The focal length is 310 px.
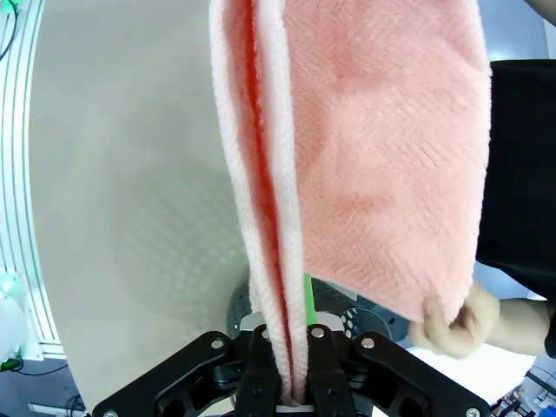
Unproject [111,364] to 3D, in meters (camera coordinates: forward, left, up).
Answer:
(0.498, 0.324, -0.292)

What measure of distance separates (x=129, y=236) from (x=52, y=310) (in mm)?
220

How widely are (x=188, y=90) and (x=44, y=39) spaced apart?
277 millimetres

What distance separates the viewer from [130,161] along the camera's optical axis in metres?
0.444

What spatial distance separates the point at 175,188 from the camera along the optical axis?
0.474 m

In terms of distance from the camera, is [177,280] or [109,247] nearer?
[109,247]

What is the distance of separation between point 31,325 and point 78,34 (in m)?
0.649

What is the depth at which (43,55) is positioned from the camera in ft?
1.172

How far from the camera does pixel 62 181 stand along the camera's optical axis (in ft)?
1.362

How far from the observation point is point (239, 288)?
0.542 meters

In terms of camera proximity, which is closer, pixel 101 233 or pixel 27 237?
pixel 101 233

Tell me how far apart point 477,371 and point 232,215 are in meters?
1.050

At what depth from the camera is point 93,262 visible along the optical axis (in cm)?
45.6

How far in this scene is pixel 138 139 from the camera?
44.1 centimetres

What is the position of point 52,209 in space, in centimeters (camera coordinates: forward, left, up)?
(41.7, 36.8, 0.5)

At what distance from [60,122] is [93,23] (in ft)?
0.549

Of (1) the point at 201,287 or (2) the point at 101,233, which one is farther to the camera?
(1) the point at 201,287

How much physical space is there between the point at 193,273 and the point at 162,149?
0.688 feet

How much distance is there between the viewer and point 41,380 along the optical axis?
1338 millimetres

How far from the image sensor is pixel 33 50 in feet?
1.466

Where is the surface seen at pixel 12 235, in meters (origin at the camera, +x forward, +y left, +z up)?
(0.513, 0.589, -0.050)
